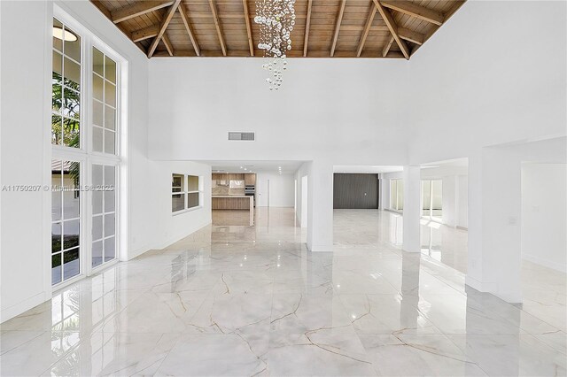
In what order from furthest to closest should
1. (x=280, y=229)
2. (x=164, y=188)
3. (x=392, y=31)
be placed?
(x=280, y=229)
(x=164, y=188)
(x=392, y=31)

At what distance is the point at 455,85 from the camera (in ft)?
16.4

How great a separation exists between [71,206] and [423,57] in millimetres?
7173

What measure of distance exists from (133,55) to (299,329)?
6268 mm

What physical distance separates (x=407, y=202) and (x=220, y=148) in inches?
181

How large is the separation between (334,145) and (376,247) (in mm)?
2852

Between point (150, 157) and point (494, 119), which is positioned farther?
point (150, 157)

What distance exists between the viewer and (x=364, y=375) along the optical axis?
244 cm

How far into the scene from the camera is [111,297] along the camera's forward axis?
13.4 ft

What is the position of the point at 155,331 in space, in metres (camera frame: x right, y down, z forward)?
(-1.39, 1.55, 3.13)

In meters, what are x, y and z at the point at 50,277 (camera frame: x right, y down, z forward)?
(-3.21, 1.23, 4.00)

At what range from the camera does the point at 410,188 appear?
6758 mm

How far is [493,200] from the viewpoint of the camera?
14.3 ft

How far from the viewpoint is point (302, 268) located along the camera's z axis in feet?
18.0

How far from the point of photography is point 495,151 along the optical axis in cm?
435

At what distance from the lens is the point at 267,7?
4.46 m

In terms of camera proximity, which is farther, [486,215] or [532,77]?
[486,215]

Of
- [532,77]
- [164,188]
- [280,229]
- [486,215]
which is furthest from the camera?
[280,229]

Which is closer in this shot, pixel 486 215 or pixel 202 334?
pixel 202 334

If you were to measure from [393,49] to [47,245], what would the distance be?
7650mm

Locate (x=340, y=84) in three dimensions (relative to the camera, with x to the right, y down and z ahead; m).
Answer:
(1.33, -2.43, 6.76)

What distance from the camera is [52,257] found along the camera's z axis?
4.27 meters

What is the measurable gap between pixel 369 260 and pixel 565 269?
3656 millimetres
